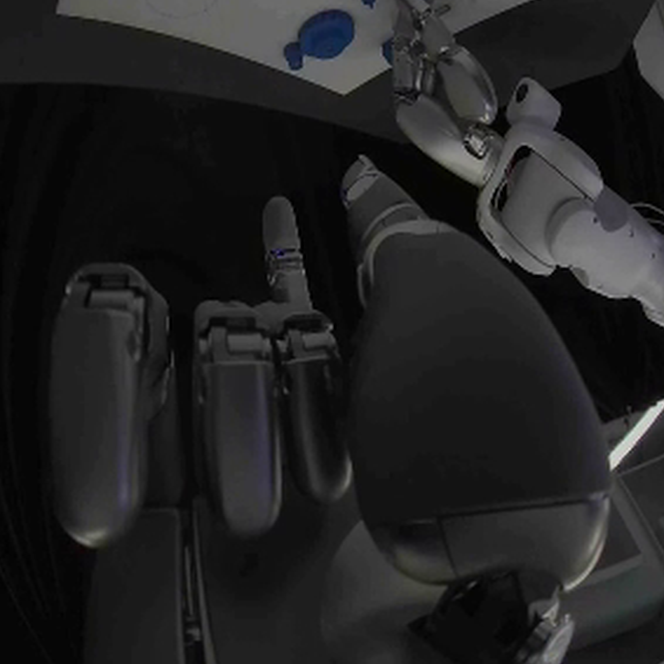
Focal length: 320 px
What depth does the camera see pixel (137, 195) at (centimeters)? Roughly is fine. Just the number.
67
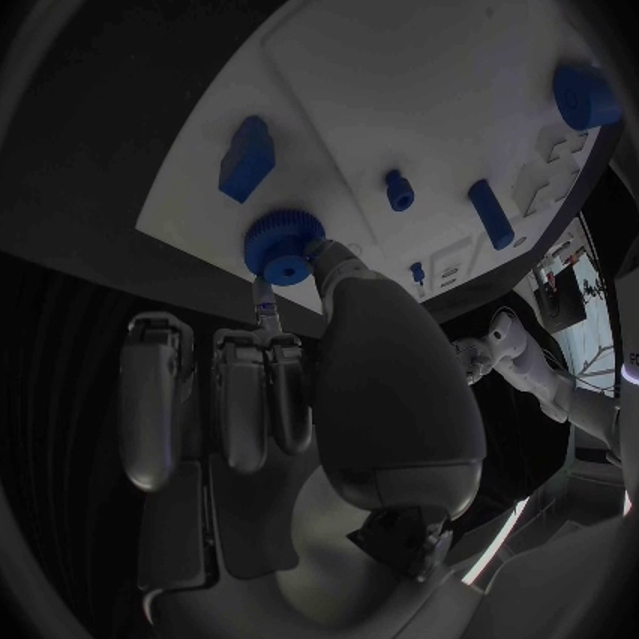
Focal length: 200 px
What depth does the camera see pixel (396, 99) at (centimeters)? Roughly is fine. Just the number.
6
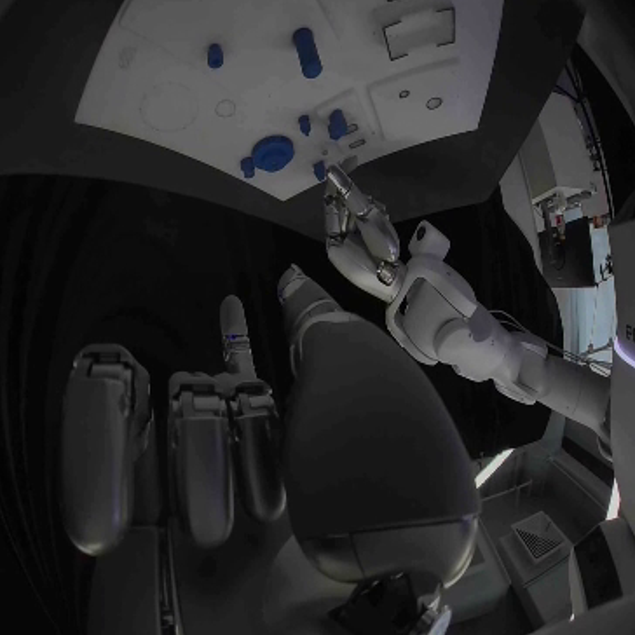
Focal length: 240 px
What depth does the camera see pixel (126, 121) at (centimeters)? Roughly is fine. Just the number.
17
